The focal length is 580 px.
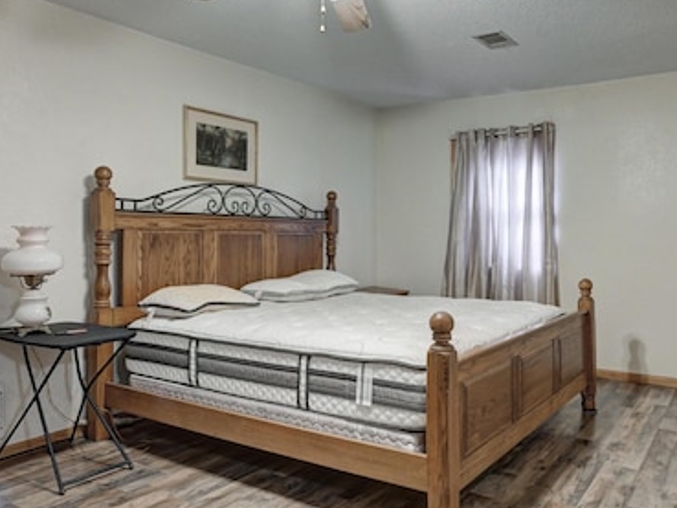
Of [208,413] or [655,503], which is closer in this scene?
[655,503]

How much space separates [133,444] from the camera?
11.8ft

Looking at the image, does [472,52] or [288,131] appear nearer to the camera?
[472,52]

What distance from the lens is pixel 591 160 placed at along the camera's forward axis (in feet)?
15.1

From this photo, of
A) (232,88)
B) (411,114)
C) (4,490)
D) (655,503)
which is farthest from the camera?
(411,114)

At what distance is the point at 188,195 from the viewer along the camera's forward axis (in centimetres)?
423

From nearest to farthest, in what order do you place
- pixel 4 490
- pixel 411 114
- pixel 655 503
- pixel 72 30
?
pixel 655 503 < pixel 4 490 < pixel 72 30 < pixel 411 114

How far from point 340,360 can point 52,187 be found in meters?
2.07

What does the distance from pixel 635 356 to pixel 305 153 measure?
3261mm

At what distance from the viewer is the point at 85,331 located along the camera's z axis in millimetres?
3242

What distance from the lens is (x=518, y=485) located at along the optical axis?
274 cm

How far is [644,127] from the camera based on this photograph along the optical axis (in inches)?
171

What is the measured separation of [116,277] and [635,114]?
13.2ft

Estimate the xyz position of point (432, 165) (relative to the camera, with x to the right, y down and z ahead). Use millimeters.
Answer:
(933, -865, 5567)

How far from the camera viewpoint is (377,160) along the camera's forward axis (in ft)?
19.7

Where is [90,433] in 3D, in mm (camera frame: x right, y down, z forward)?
(-1422, 1049, 3664)

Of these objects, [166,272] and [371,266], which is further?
[371,266]

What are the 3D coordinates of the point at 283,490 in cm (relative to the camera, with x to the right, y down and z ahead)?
(-24, 113, 286)

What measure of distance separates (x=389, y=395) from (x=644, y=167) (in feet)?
10.6

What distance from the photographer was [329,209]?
5.23m

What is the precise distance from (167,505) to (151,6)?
2.65 meters

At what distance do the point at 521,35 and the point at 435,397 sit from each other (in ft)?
8.23

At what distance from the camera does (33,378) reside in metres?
3.42
